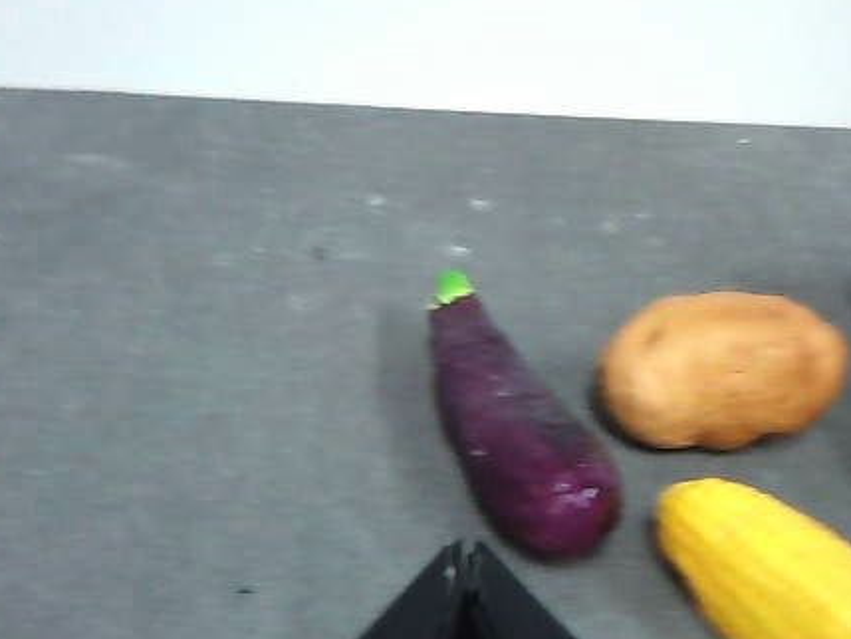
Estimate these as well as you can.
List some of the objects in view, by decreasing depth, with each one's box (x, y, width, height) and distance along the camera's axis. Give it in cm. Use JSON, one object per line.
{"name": "brown potato", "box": [599, 292, 250, 156], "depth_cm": 33.1}
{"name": "purple eggplant", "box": [428, 270, 193, 288], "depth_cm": 28.2}

